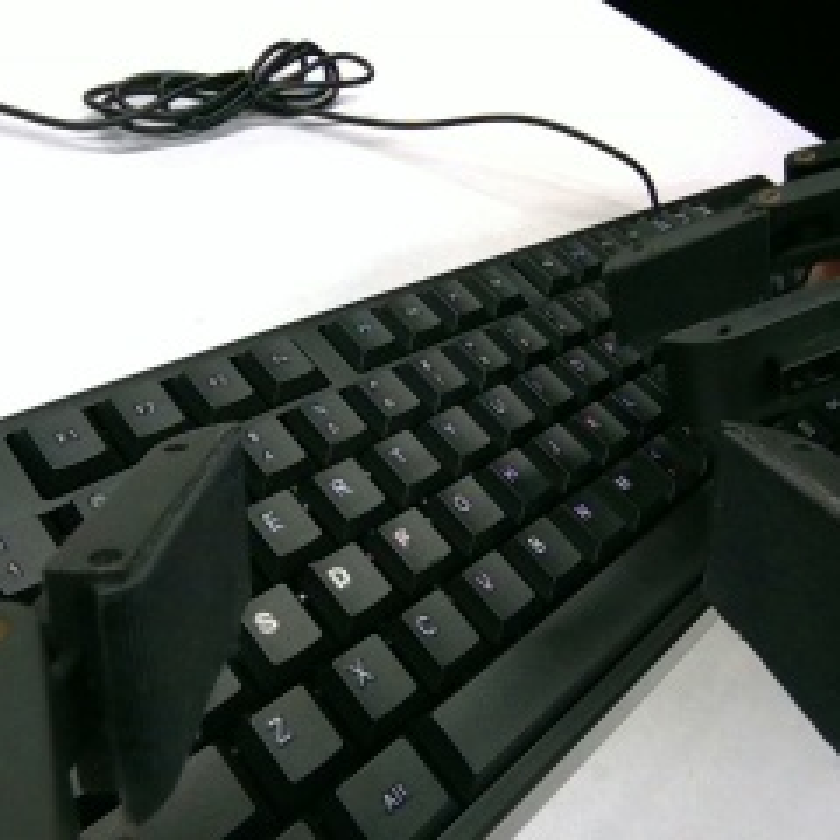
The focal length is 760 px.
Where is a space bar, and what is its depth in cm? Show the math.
Location: (498, 708)
Opposite edges: (554, 613), (603, 667)
Size in the image = sqrt((603 - 554)**2 + (667 - 613)**2) = 73 px
Actual size ~ 1.6 cm
Depth = focal length * actual size / size in the image = 760 * 1.6 / 73 = 16.7 cm
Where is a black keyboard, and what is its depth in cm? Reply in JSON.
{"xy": [477, 470], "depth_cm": 20.1}
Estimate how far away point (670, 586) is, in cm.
19.1
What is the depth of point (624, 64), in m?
0.52
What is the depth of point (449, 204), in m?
0.32
